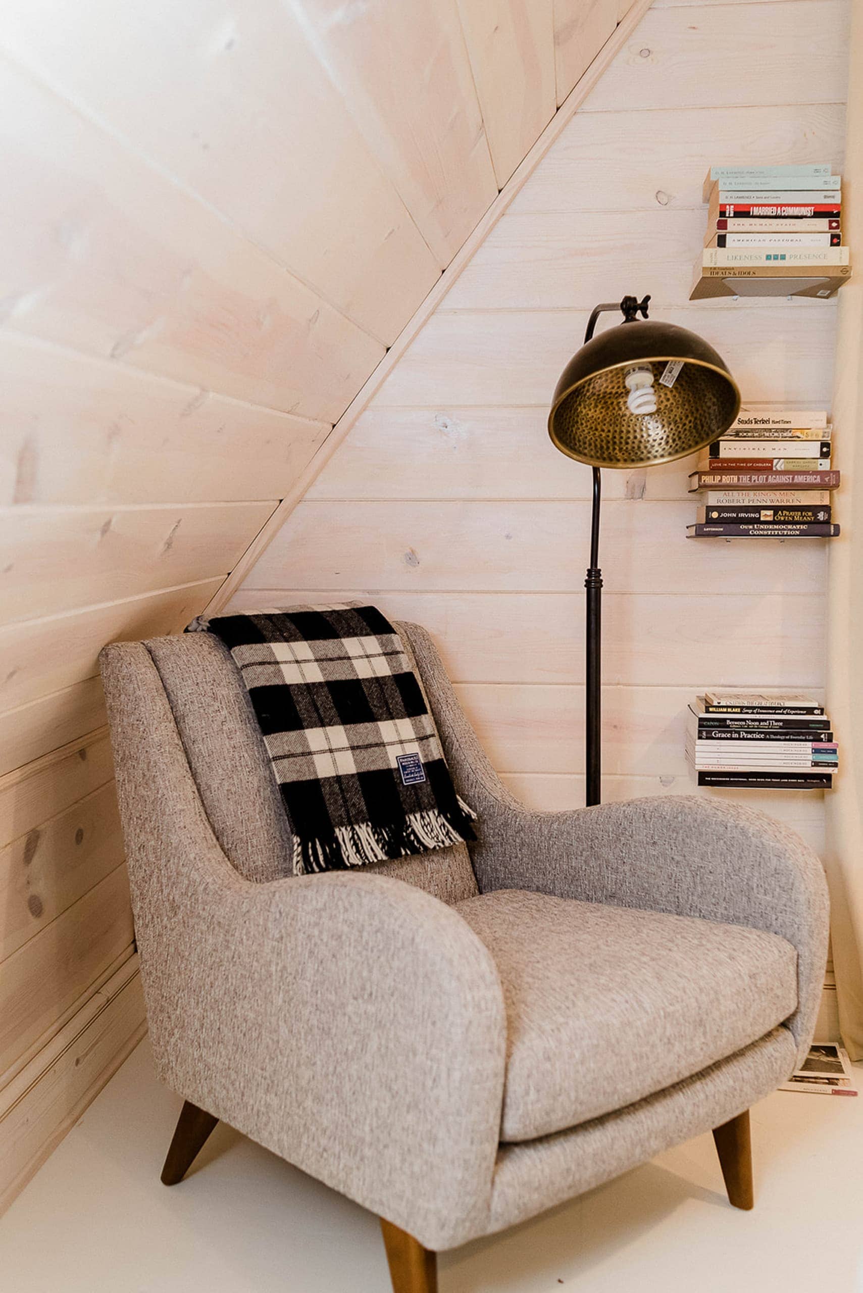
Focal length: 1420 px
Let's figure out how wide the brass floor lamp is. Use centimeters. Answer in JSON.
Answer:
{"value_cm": 29}
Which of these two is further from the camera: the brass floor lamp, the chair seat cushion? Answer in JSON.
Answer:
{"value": "brass floor lamp"}
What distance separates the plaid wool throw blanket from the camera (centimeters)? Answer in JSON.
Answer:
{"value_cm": 245}
